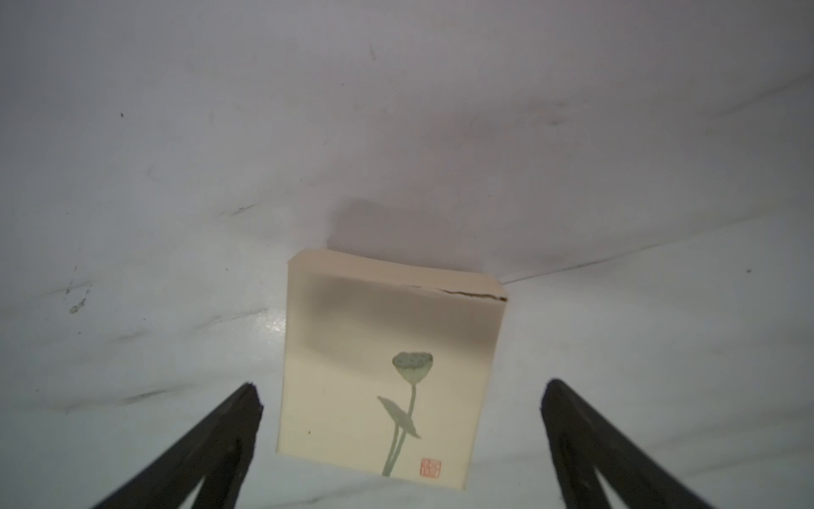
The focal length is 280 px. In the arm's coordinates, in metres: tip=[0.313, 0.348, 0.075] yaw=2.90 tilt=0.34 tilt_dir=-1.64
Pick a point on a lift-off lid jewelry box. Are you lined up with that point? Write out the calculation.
Lift-off lid jewelry box: at (386, 374)
Spot straight below the gripper: (403, 370)
Error right in the picture ≈ -0.008 m
Error up in the picture ≈ -0.003 m
Picture right, in the arm's axes = (cos(yaw), sin(yaw)) = (cos(2.90), sin(2.90)) = (-0.971, 0.239)
Picture up, in the arm's axes = (-sin(yaw), cos(yaw)) = (-0.239, -0.971)
Move = error right × picture right + error up × picture up = -0.008 × (-0.971, 0.239) + (-0.003) × (-0.239, -0.971) = (0.008, 0.001) m
New position = tip + move = (0.313, 0.348) + (0.008, 0.001) = (0.321, 0.349) m
Length of the move = √(0.008² + 0.001²) = 0.008 m
Lined up (within 0.02 m)? 0.008 < 0.02, so yes
